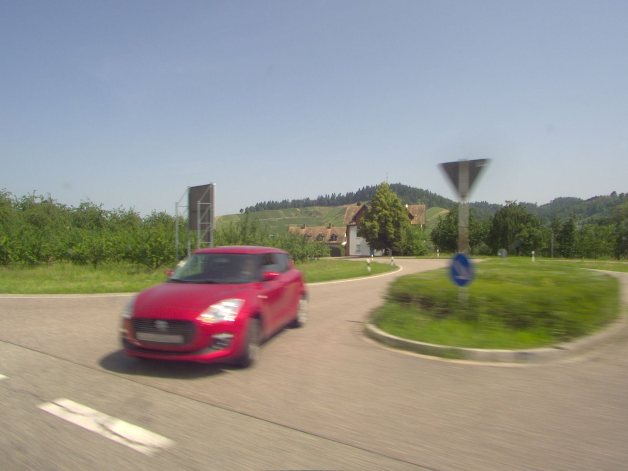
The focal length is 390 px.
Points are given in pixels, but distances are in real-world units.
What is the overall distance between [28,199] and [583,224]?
8380 cm

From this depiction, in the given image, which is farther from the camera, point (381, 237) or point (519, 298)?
point (381, 237)

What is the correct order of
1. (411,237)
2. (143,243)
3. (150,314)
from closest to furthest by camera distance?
(150,314)
(143,243)
(411,237)

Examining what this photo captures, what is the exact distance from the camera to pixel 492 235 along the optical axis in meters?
62.7

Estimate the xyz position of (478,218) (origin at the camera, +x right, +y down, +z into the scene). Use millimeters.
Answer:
(26499, -2681, 62890)

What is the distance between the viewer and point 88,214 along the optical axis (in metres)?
68.7

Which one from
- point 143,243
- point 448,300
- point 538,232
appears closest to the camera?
point 448,300

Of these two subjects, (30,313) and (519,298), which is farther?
(30,313)

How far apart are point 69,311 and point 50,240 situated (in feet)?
91.9

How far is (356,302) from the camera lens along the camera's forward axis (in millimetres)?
10406

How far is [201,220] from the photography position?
15453 mm

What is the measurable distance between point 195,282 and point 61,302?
289 inches

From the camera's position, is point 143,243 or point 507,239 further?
point 507,239

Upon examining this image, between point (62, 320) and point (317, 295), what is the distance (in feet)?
22.2

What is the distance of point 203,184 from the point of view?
52.3 ft

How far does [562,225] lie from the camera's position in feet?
207

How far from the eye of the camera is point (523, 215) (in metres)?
60.4

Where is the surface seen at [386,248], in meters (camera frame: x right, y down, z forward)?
(13.43, 2.39, 72.11)

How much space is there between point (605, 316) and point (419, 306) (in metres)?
3.08

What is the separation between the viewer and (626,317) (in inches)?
316

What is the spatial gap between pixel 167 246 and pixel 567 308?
24.6m

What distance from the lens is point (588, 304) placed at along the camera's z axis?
250 inches

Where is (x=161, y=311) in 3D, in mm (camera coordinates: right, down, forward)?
(-1754, 844, 4380)
